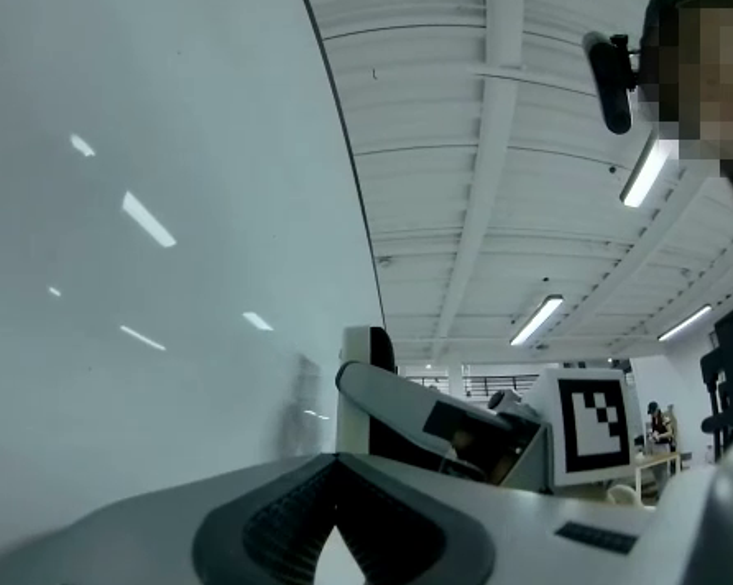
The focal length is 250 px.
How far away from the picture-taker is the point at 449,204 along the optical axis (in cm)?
190.9

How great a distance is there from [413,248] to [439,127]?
1.08 m

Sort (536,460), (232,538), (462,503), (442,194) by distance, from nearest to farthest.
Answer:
(232,538)
(462,503)
(536,460)
(442,194)

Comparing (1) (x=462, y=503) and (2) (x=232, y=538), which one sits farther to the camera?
(1) (x=462, y=503)

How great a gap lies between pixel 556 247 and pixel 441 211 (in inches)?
46.88

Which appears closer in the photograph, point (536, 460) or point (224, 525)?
point (224, 525)

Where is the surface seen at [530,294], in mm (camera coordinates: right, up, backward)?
(1895, 25, -2681)

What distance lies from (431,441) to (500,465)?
4.6cm

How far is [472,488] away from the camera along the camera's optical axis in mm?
63

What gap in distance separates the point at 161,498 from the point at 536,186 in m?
2.26

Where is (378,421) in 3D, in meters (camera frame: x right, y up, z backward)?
(0.009, -0.081, -0.143)

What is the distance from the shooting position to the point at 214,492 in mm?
50

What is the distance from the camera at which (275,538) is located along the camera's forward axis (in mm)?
49

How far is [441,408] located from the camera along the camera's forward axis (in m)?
0.13

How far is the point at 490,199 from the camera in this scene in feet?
5.91

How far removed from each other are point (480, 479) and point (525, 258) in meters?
2.63

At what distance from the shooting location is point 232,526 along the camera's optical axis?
0.125 ft

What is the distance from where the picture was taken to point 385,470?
0.250ft

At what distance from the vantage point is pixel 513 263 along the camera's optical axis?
7.628 ft

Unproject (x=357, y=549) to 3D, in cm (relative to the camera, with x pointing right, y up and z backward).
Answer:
(0.0, -10.2, -6.8)

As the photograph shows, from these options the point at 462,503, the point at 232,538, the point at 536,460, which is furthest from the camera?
the point at 536,460

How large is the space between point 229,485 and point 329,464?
0.133 feet

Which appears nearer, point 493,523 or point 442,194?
point 493,523
